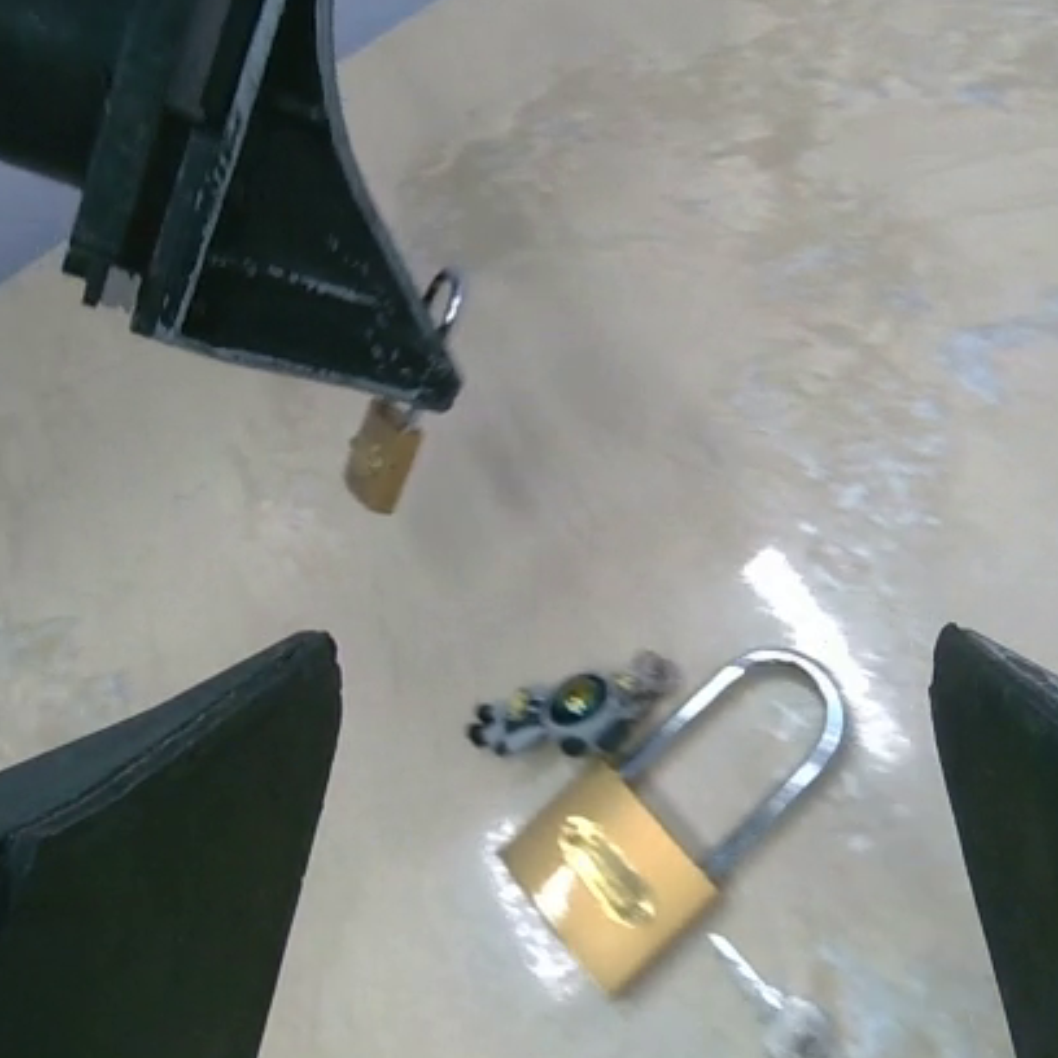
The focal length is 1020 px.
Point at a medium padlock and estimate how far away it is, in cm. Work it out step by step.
Position in the image: (600, 864)
Edges: (553, 928), (823, 667)
Size in the image = sqrt((823 - 553)^2 + (928 - 667)^2) = 376 px
Physical size ≈ 11.5 cm
Distance = focal length * physical size / size in the image = 1020 * 11.5 / 376 = 31.2 cm
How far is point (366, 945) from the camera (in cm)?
33.1
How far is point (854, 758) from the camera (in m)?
0.31
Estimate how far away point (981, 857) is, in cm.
12.6
